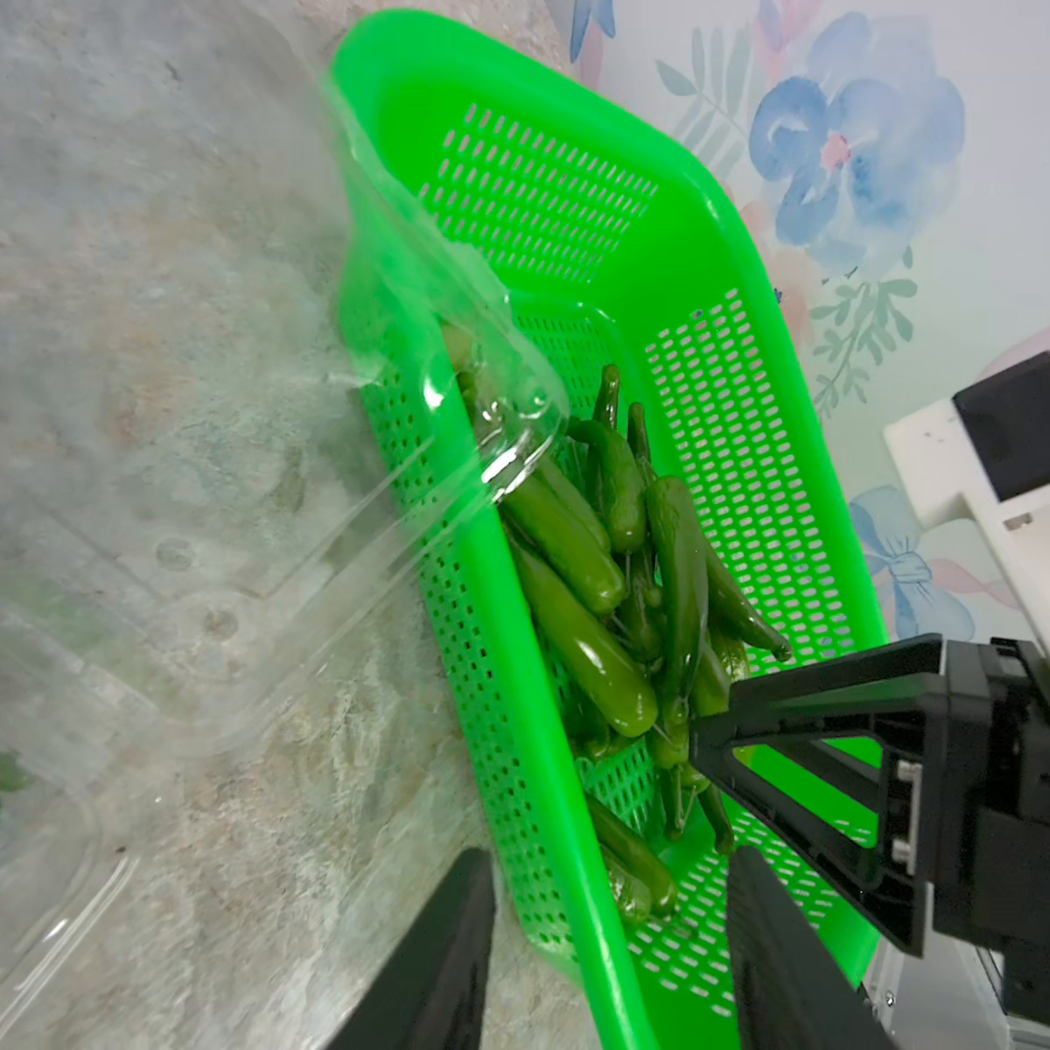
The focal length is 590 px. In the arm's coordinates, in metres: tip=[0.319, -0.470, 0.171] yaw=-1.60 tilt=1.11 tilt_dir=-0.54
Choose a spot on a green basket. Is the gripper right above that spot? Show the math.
Green basket: pixel (610, 234)
Where the gripper would land: (291, 846)
Error right in the picture ≈ 0.095 m
Error up in the picture ≈ 0.298 m
Picture right, in the arm's axes = (cos(yaw), sin(yaw)) = (cos(-1.60), sin(-1.60)) = (-0.029, -1.000)
Picture up, in the arm's axes = (-sin(yaw), cos(yaw)) = (1.000, -0.029)
Move = error right × picture right + error up × picture up = 0.095 × (-0.029, -1.000) + 0.298 × (1.000, -0.029) = (0.295, -0.104) m
New position = tip + move = (0.319, -0.470) + (0.295, -0.104) = (0.614, -0.574) m
Length of the move = √(0.295² + (-0.104)²) = 0.313 m
Lined up (within 0.02 m)? 0.313 ≥ 0.02, so no
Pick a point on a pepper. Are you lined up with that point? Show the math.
Pepper: pixel (604, 672)
Where the gripper would land: (291, 846)
Error right in the picture ≈ 0.082 m
Error up in the picture ≈ 0.056 m
Picture right, in the arm's axes = (cos(yaw), sin(yaw)) = (cos(-1.60), sin(-1.60)) = (-0.029, -1.000)
Picture up, in the arm's axes = (-sin(yaw), cos(yaw)) = (1.000, -0.029)
Move = error right × picture right + error up × picture up = 0.082 × (-0.029, -1.000) + 0.056 × (1.000, -0.029) = (0.054, -0.084) m
New position = tip + move = (0.319, -0.470) + (0.054, -0.084) = (0.373, -0.554) m
Length of the move = √(0.054² + (-0.084)²) = 0.100 m
Lined up (within 0.02 m)? 0.100 ≥ 0.02, so no
